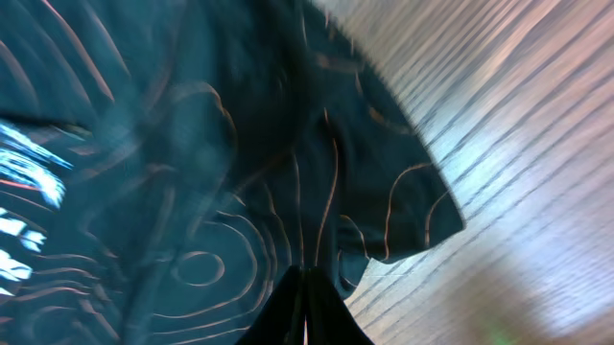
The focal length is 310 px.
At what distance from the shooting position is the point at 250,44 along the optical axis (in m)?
0.119

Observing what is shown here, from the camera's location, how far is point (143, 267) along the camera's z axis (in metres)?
0.170

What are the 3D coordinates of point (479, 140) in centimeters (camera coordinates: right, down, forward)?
(7.4, -1.3, 13.1)

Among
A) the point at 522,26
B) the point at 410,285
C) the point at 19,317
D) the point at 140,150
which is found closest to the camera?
the point at 522,26

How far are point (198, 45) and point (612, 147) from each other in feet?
0.576

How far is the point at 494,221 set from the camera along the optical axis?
148mm

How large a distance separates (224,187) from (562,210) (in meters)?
0.159

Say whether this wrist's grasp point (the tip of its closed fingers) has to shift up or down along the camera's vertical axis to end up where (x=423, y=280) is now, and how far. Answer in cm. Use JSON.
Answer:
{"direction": "down", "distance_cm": 2.3}

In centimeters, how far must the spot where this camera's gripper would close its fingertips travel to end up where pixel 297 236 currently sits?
6.1

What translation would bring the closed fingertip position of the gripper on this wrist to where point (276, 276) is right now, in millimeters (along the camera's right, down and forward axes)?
(-15, 22, 73)

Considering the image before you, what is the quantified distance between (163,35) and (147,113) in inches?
1.33

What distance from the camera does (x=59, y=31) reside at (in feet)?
0.389

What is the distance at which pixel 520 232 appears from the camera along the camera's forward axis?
0.150 meters

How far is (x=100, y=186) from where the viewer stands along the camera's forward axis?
149mm

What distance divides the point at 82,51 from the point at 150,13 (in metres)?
0.033

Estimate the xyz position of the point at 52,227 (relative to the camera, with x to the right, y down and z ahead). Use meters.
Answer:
(-0.130, 0.029, 0.159)

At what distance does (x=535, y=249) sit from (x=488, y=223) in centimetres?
3.1

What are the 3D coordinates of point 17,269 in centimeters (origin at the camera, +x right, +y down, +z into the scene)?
(-16.0, 5.5, 17.3)

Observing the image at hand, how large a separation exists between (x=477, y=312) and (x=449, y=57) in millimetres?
142

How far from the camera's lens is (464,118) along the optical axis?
0.128 metres

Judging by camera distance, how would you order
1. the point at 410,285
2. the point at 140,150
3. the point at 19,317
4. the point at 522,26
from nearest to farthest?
the point at 522,26 < the point at 140,150 < the point at 410,285 < the point at 19,317

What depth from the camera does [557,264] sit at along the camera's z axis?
157 mm

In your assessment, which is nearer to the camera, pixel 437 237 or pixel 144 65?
pixel 144 65

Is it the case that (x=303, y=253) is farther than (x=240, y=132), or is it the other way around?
(x=303, y=253)

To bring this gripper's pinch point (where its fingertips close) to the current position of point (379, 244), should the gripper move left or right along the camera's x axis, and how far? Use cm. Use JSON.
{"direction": "right", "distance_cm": 3.8}

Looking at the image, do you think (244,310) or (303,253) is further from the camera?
(244,310)

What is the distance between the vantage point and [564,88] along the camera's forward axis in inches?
4.76
